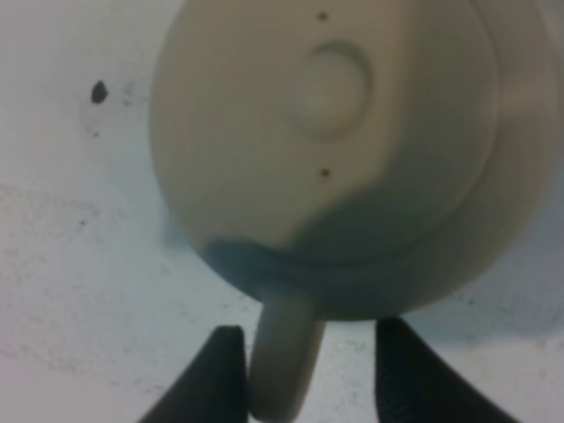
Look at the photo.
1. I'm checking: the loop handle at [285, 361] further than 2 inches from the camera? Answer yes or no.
yes
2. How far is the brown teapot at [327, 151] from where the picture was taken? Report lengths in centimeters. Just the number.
10.3
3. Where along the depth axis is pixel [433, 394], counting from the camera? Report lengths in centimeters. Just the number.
8.5
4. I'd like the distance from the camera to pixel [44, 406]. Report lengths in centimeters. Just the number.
19.2
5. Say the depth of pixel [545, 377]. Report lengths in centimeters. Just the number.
16.5
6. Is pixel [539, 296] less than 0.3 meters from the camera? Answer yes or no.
yes
